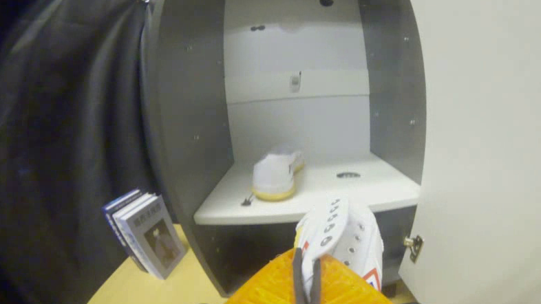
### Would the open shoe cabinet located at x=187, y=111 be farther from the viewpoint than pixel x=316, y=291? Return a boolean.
True

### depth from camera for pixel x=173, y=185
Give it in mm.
260 mm, roughly.

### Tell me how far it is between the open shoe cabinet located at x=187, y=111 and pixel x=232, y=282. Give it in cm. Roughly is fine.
Somewhere around 34 cm.

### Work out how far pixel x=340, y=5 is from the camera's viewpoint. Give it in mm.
It's about 435 mm away.

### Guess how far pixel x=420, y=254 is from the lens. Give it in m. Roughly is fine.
Maybe 0.26 m.

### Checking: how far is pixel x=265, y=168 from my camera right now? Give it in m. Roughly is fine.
Its depth is about 0.33 m.

